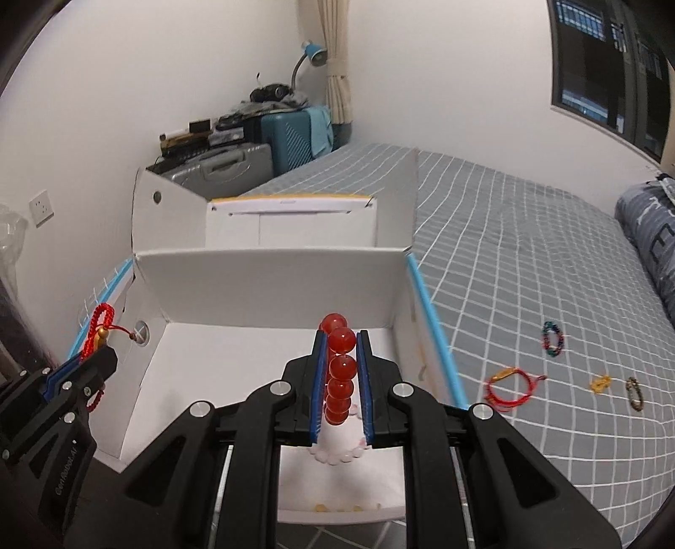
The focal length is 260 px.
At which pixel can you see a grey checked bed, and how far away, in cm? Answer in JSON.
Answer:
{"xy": [527, 254], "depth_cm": 53.3}

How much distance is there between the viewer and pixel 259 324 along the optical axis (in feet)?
1.059

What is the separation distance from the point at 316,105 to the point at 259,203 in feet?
3.054

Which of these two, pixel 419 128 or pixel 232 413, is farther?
pixel 419 128

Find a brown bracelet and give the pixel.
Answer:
(634, 394)

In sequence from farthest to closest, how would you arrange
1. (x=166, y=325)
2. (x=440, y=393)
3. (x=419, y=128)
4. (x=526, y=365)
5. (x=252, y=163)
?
(x=419, y=128)
(x=252, y=163)
(x=166, y=325)
(x=526, y=365)
(x=440, y=393)

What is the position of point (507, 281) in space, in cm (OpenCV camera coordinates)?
(31.9, 1.2, 43.7)

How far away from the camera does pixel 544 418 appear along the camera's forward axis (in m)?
0.206

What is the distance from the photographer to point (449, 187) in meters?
0.846

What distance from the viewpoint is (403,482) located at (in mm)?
179

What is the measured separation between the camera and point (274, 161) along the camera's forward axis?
0.945m

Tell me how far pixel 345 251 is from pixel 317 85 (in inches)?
50.07

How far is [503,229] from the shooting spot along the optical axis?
2.077ft

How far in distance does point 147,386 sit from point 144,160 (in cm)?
84.1

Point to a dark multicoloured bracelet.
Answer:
[553, 338]

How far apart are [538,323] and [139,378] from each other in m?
0.593

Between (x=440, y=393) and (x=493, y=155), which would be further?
(x=493, y=155)

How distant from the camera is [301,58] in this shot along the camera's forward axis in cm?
97.4

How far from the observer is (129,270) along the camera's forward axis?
23.6 cm

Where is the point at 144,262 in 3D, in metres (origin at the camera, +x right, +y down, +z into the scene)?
(-0.250, -0.015, 0.253)

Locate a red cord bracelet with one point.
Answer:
[508,391]

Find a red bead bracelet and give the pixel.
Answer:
(340,372)
